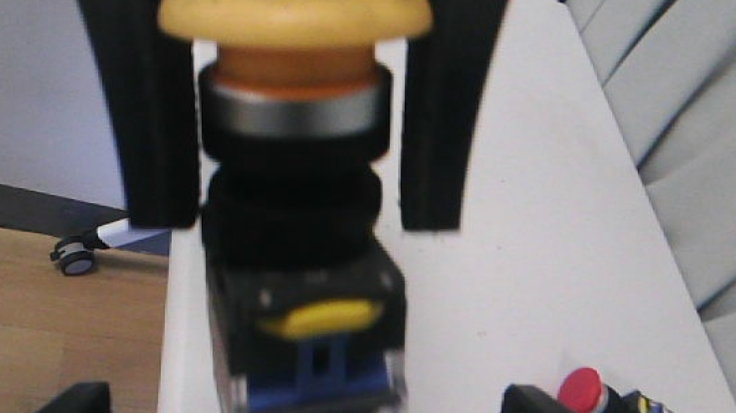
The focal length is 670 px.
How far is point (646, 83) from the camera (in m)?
0.68
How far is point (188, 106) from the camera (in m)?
0.10
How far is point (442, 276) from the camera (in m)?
0.49
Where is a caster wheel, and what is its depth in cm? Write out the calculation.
Position in the image: (71, 255)
Opposite edges: (59, 241), (86, 272)
Apparent span = √((86 - 59)² + (272 - 241)²) = 41 px
Real span ≈ 7.5 cm
Depth = focal length · real span / apparent span = 670 · 7.5 / 41 = 122.6 cm
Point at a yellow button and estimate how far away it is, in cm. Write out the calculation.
Position in the image: (331, 316)
Opposite edges: (261, 328), (382, 309)
Apparent span = √((382 - 261)² + (328 - 309)²) = 122 px
Real span ≈ 1.8 cm
Depth = focal length · real span / apparent span = 670 · 1.8 / 122 = 9.9 cm
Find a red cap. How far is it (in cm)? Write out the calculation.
Position in the image: (579, 394)
Opposite edges: (566, 378), (602, 404)
Apparent span = √((602 - 566)² + (404 - 378)²) = 44 px
Real span ≈ 3.2 cm
Depth = focal length · real span / apparent span = 670 · 3.2 / 44 = 48.7 cm
